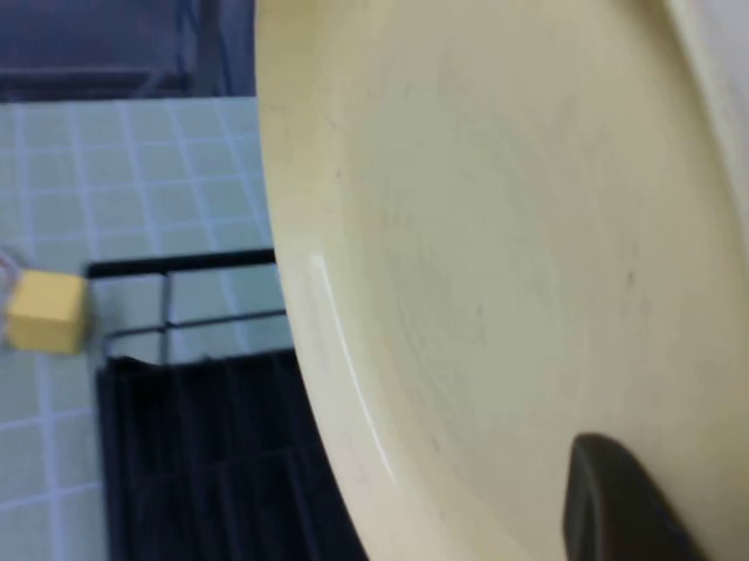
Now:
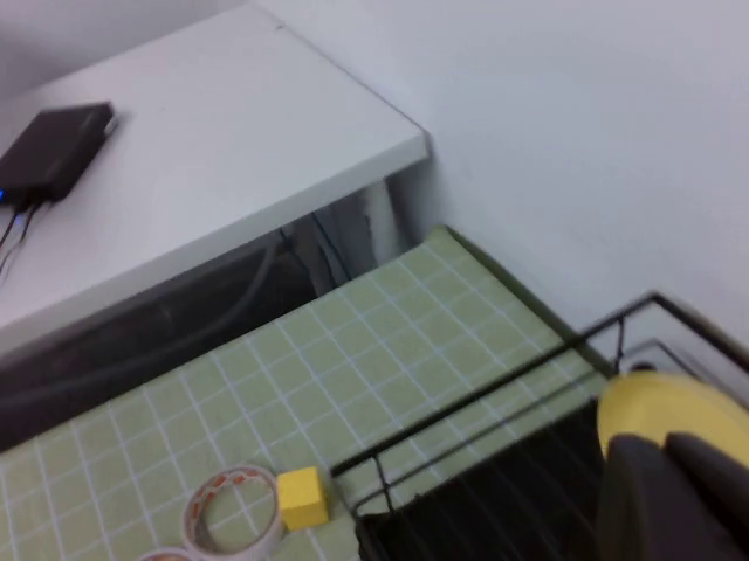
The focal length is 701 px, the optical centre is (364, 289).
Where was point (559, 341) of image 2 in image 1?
hidden
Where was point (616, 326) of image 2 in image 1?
hidden
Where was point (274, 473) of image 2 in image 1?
[24, 268]
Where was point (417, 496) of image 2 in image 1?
[206, 357]
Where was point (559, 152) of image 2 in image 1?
out of view
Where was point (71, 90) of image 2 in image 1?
out of view
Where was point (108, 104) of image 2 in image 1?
out of view
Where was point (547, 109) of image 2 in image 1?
out of view
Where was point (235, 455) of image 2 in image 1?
out of view
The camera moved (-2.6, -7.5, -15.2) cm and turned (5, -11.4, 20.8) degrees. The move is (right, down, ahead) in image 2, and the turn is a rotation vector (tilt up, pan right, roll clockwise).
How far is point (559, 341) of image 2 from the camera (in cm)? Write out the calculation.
Same point in image 1: hidden, so can't triangulate
Estimated depth ~ 66.9 cm
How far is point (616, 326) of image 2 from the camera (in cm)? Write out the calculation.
Same point in image 1: hidden, so can't triangulate
Estimated depth ~ 63.5 cm
